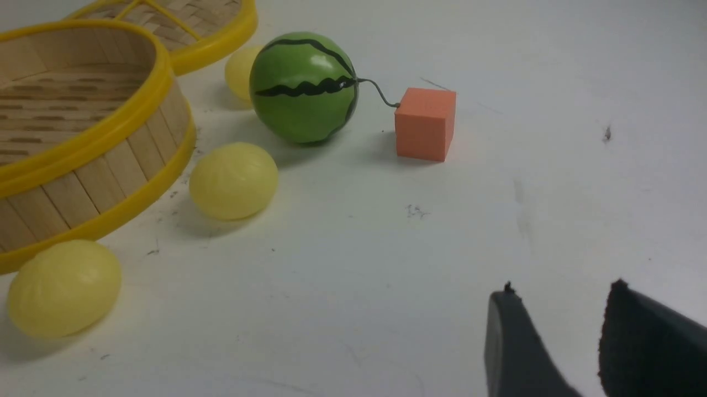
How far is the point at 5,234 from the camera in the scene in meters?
0.31

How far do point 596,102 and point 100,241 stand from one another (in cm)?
37.5

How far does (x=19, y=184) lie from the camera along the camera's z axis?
28.9 centimetres

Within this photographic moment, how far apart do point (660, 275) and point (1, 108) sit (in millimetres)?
489

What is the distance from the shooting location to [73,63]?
0.45m

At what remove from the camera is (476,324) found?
0.27 m

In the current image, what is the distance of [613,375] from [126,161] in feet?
1.01

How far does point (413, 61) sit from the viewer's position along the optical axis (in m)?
0.46

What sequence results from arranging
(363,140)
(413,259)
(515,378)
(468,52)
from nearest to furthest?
(515,378) → (413,259) → (363,140) → (468,52)

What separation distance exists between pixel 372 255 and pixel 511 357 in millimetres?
219

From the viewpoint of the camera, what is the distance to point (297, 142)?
37.3cm

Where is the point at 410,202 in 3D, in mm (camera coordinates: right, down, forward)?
(31, -4, 334)

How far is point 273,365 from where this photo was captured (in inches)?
10.22

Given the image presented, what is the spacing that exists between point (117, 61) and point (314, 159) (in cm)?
20.9

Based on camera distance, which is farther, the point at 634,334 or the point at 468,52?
the point at 468,52

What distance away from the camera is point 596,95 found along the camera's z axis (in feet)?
1.32

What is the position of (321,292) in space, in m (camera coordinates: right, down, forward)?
(-0.025, 0.049, 0.289)

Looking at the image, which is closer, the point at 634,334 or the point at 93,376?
the point at 634,334

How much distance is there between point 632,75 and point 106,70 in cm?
44.5

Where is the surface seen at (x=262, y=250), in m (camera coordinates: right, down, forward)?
(-0.064, 0.027, 0.315)

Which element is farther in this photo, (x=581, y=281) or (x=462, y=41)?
(x=462, y=41)

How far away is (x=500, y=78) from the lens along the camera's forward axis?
428 millimetres

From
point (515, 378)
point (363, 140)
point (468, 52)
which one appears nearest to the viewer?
point (515, 378)
